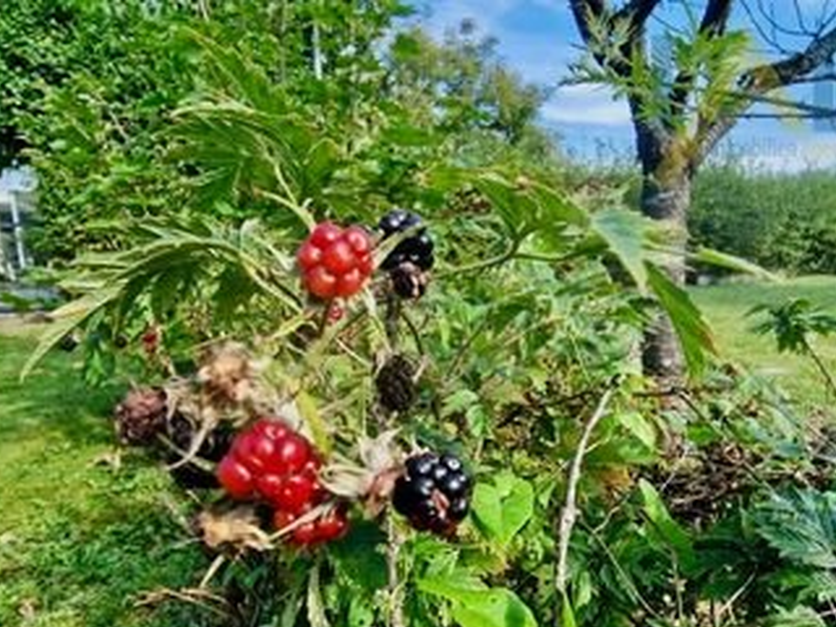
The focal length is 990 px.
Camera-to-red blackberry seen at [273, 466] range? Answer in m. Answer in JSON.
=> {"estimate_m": 0.240}
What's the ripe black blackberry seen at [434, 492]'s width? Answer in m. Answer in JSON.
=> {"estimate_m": 0.021}
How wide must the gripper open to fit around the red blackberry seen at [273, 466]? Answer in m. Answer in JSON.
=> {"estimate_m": 0.019}
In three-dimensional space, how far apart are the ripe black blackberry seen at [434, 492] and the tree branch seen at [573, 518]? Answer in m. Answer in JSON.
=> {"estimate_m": 0.053}
